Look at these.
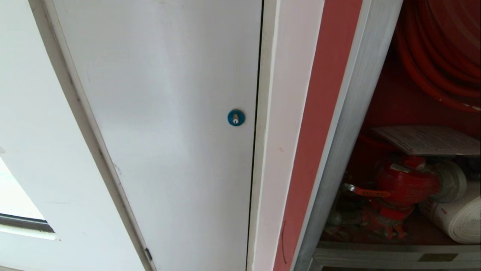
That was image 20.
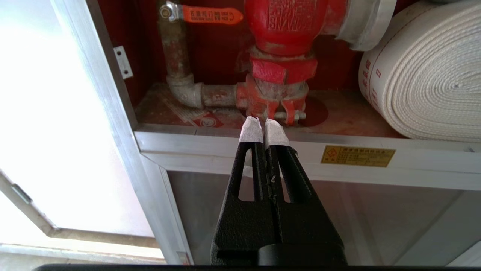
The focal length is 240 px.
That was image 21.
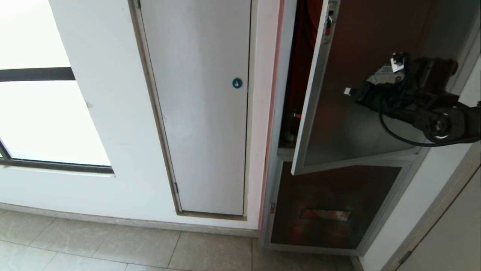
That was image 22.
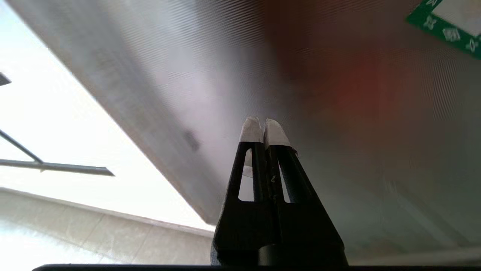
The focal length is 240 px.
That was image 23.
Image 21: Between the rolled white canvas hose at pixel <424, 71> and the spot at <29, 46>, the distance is 0.71 meters.
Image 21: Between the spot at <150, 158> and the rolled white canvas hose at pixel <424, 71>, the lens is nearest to the rolled white canvas hose at pixel <424, 71>.
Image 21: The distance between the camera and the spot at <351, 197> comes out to 0.38 meters.
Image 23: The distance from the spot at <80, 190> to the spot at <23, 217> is 1.27 meters.
